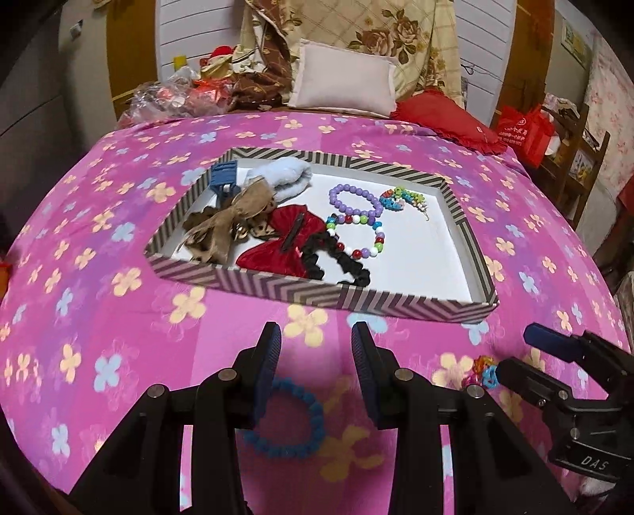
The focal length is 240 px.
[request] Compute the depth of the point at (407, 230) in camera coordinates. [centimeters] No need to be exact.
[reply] About 28 cm
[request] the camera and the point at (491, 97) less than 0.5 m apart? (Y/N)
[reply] N
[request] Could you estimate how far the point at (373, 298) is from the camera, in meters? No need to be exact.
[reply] About 0.18 m
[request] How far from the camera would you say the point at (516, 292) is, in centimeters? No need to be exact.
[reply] About 23 cm
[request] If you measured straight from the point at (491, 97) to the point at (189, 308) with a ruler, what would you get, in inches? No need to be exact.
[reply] About 62 in
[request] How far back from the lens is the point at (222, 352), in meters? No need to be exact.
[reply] About 0.17 m
